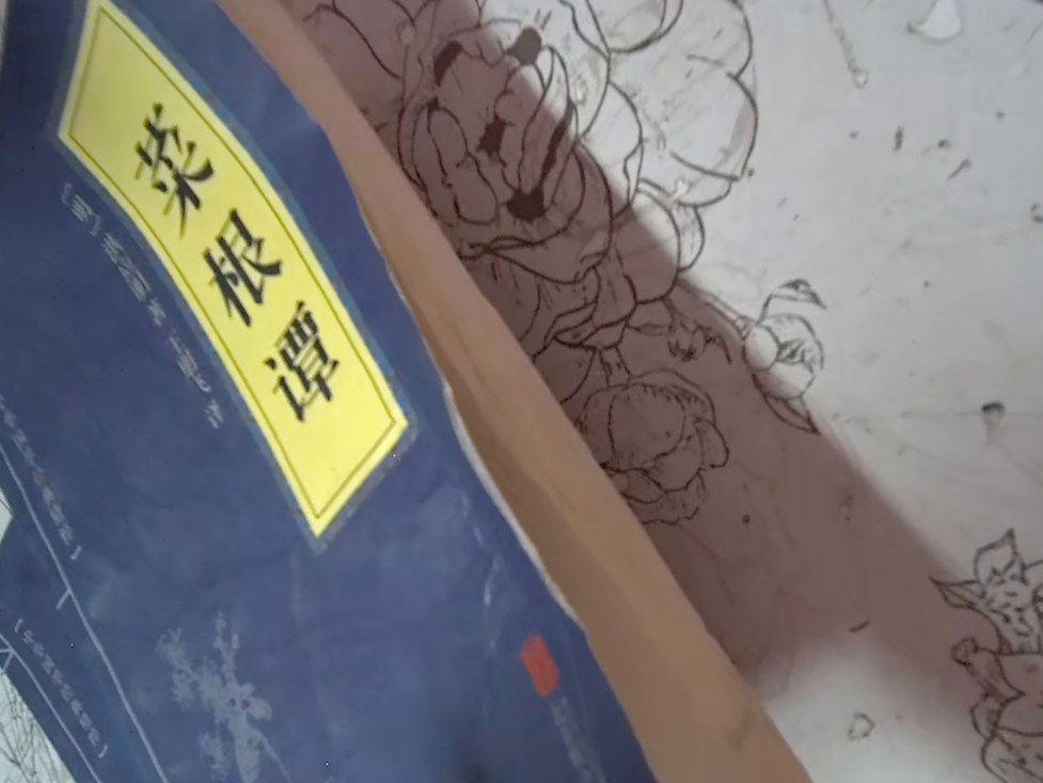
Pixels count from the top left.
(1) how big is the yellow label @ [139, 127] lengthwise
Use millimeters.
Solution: 91 mm
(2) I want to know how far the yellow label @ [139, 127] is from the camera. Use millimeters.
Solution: 130 mm
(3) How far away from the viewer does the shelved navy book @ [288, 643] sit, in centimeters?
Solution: 13.4 cm
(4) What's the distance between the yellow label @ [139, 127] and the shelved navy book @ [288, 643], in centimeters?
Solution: 9.2 cm
